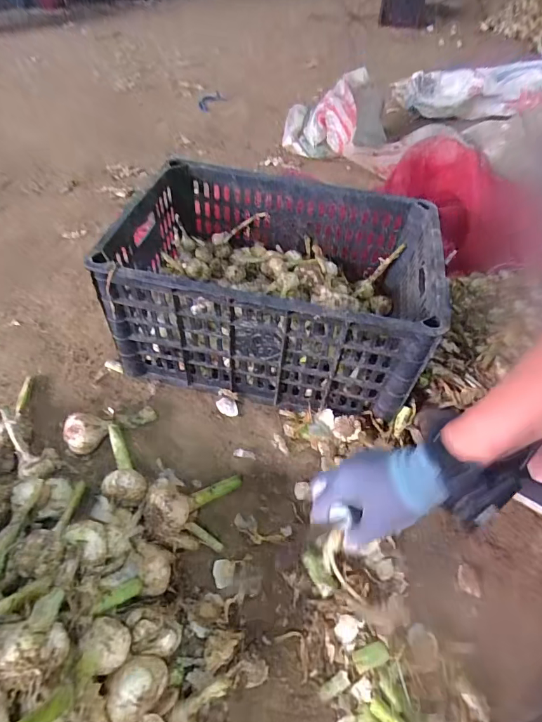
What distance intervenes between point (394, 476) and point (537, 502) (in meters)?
0.299

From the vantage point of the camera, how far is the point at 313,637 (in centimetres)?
43.9

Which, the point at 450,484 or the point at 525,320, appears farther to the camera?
the point at 525,320

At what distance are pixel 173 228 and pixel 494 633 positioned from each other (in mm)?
721

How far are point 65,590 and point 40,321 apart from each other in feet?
1.719

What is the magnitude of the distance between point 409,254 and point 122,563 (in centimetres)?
60.8

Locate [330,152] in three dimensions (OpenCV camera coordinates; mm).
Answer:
(189, -666, 1282)

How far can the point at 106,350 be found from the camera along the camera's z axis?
0.691 metres

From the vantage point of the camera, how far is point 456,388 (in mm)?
593

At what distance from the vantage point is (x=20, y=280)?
2.634ft

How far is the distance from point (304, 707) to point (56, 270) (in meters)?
0.851

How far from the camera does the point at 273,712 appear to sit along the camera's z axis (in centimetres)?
40.4

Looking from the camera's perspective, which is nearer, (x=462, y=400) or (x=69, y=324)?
(x=462, y=400)

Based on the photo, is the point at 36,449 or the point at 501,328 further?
the point at 501,328

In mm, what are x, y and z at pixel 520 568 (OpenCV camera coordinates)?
(315, 261, 507)

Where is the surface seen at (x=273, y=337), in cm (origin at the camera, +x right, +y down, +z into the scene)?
(0.4, -3.1, 52.2)

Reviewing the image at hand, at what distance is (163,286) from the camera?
472 mm

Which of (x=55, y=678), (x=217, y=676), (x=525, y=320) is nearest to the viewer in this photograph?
(x=55, y=678)

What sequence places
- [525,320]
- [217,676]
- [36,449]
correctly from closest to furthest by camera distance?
[217,676]
[36,449]
[525,320]

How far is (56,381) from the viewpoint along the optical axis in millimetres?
635

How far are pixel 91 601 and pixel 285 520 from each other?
234mm

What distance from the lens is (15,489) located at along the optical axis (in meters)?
0.448

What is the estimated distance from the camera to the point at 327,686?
411mm
